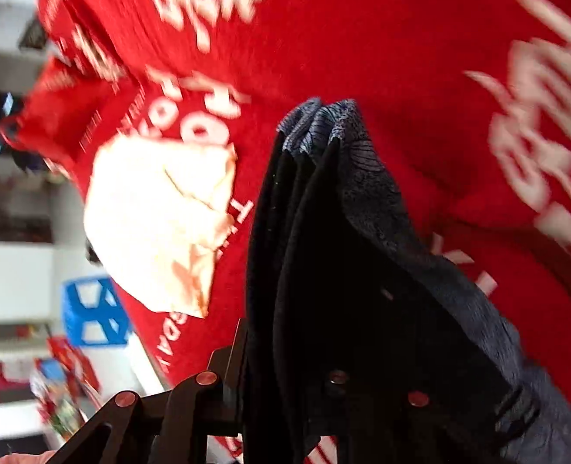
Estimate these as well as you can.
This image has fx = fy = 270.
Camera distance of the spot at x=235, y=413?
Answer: 6.3cm.
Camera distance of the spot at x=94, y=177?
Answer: 64.3cm.
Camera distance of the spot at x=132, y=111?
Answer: 60.5cm.
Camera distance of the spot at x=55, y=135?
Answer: 71.7cm.
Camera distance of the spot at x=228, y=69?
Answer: 30.6cm.
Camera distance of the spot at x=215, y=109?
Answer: 41.4cm.
